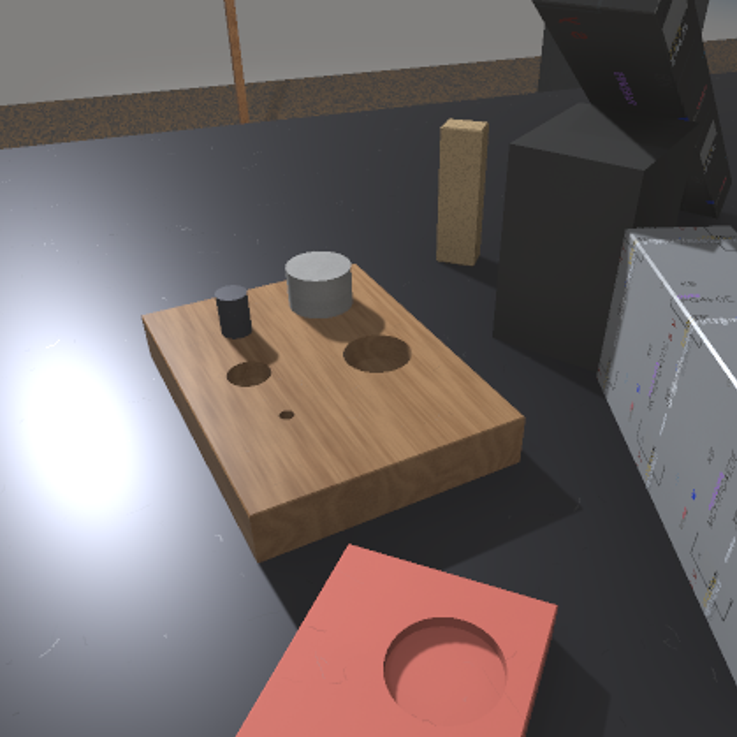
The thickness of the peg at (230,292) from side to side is 13 mm.
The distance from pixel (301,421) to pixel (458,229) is 178 mm.
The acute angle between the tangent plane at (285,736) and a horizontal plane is 0°.
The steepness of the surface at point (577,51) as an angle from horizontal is 35°.
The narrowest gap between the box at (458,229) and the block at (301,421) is 61 mm.
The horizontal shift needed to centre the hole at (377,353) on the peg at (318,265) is 49 mm.
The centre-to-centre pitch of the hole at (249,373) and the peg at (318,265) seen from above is 61 mm.
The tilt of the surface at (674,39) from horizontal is 89°.
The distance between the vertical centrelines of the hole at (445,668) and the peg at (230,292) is 176 mm.
